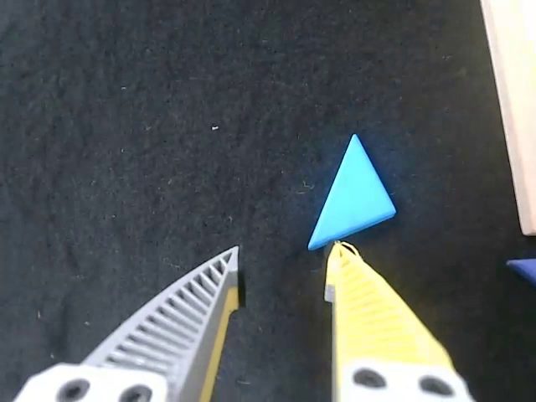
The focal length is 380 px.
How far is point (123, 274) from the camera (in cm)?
16.1
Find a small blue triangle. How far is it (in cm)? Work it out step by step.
Position in the image: (352, 197)
Endpoints: (329, 190), (393, 216)
Size in pixels = sqrt((393 - 329)^2 + (216 - 190)^2) = 69 px
Real size: about 2.4 cm
Distance from the camera = focal length * real size / size in pixels = 380 * 2.4 / 69 = 13.2 cm
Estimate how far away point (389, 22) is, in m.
0.16
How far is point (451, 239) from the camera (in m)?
0.14
